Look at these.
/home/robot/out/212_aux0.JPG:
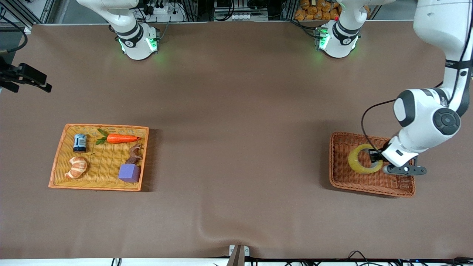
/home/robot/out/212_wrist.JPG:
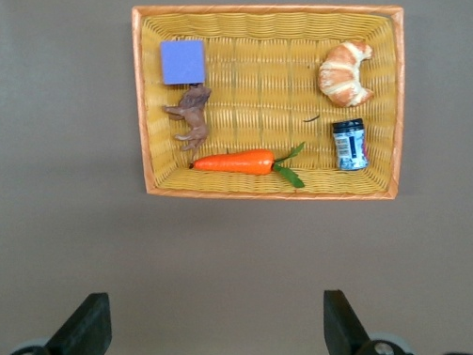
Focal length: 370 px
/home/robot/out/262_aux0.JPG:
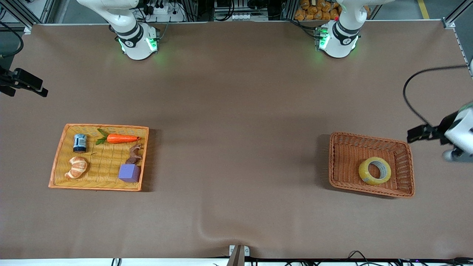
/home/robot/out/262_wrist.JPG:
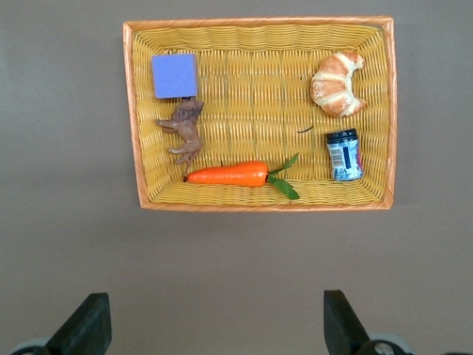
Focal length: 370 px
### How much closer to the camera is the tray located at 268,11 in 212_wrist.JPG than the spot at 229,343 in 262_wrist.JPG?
16.0 cm

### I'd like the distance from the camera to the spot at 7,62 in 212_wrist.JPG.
59.8 cm

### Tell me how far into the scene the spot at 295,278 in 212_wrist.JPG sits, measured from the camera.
64.7 cm

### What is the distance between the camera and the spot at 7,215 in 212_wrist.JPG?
65.1 cm

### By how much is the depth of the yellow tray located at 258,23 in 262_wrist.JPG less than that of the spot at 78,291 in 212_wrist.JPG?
17.2 cm

